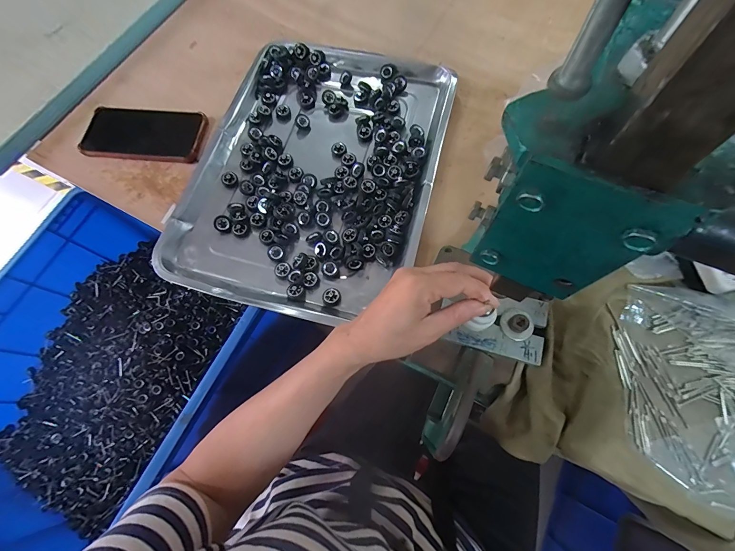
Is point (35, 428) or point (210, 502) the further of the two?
point (35, 428)

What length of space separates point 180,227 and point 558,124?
1.316 feet

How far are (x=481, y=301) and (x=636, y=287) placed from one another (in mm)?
201

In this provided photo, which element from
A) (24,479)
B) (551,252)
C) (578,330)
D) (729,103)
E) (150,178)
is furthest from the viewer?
(24,479)

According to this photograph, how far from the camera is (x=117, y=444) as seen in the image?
2.066 feet

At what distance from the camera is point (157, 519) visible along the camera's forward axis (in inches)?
9.47

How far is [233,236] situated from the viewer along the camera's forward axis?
407mm

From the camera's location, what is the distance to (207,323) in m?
0.69

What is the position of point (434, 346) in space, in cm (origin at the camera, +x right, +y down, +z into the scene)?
(6.4, 6.8, 32.5)

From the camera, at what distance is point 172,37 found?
540 millimetres

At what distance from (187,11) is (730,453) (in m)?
0.89

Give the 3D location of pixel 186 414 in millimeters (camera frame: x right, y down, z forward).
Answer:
(-285, 218, 534)

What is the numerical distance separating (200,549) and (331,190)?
358mm

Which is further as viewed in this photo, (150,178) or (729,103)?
(150,178)

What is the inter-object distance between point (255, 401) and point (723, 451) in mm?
417

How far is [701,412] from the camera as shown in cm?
31.4

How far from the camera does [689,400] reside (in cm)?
31.6

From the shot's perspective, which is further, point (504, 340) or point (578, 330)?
point (578, 330)

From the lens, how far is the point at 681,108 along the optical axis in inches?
3.22

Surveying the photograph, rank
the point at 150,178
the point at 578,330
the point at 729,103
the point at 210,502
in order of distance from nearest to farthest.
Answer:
the point at 729,103
the point at 210,502
the point at 578,330
the point at 150,178

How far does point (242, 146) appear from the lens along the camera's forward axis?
1.460ft

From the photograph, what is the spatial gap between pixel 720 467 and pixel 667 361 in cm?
9.2

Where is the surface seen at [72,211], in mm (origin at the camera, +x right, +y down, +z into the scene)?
(-575, -124, 662)
